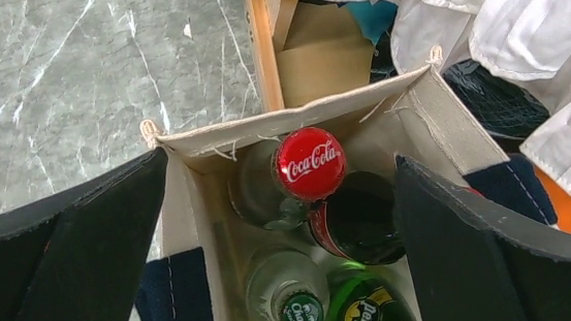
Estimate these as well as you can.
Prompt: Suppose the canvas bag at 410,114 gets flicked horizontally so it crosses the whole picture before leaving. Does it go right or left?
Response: left

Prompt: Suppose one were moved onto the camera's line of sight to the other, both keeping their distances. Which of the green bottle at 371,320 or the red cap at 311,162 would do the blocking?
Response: the red cap

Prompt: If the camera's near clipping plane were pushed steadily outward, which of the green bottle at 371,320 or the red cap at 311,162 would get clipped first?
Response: the red cap

